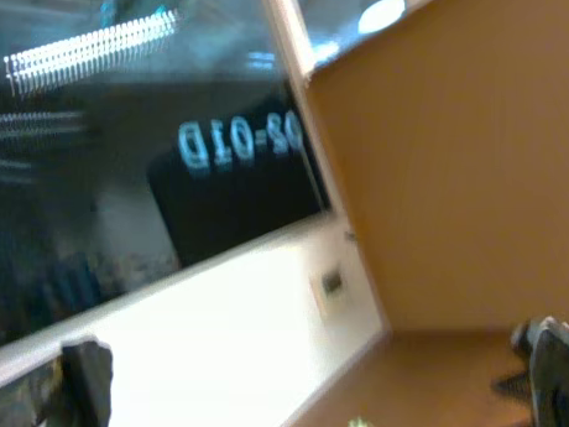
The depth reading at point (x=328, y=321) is 1.066 m.
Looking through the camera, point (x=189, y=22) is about 0.992 m away.
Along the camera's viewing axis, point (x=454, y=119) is 0.896 m out.
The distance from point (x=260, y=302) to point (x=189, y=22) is 0.695 m.
